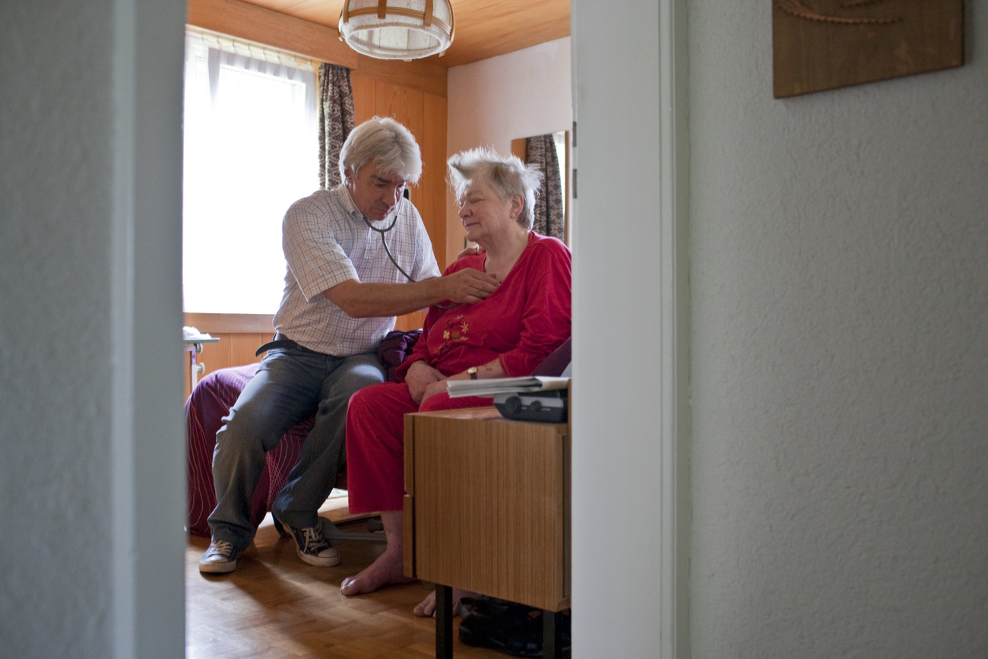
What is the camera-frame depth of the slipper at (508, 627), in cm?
163.4
